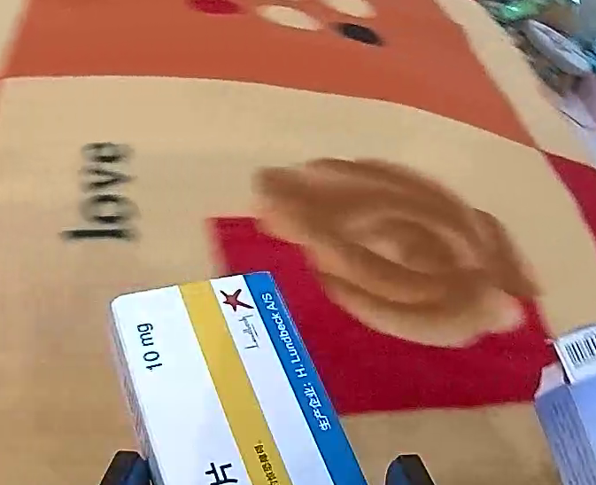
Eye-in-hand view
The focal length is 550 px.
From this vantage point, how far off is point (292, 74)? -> Roughly 304 mm.
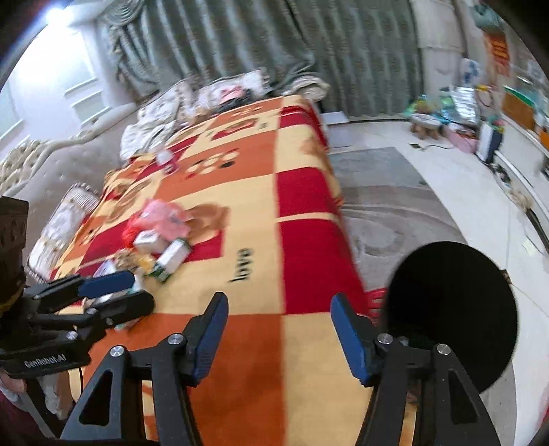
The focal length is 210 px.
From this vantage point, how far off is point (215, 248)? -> Roughly 293 mm.
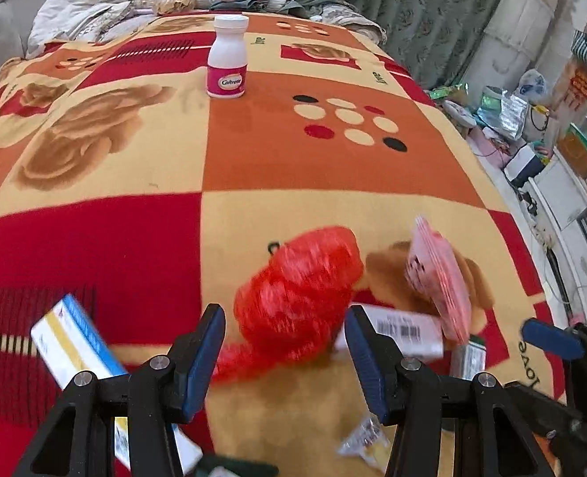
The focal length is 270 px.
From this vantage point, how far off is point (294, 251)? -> Roughly 143 mm.
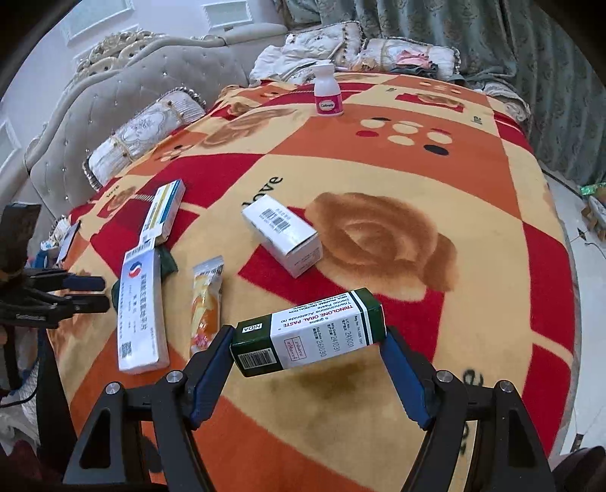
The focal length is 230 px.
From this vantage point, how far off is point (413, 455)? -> Roughly 90 mm.
